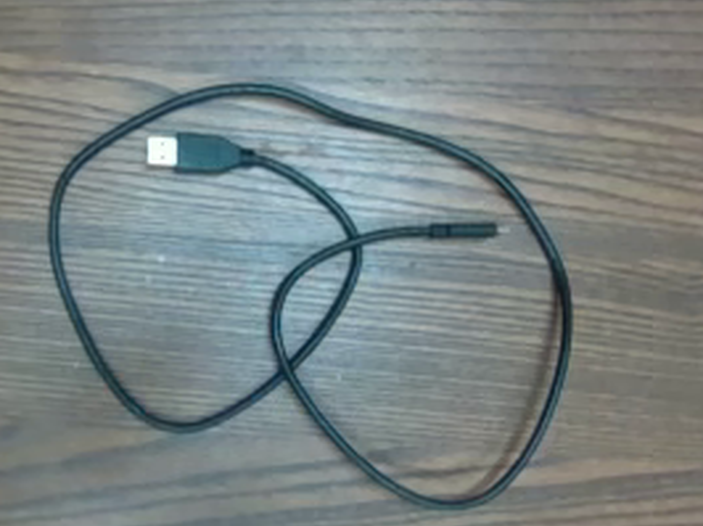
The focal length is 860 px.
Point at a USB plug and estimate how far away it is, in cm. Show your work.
Position in the image: (191, 154)
Edge pixels: (149, 153), (249, 153)
Size in the image = 249 - 149 = 100 px
Real size: about 4.5 cm
Depth = focal length * real size / size in the image = 860 * 4.5 / 100 = 38.7 cm
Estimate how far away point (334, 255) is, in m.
0.394
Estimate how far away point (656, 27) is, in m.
0.395
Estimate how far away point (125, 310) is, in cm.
39.2
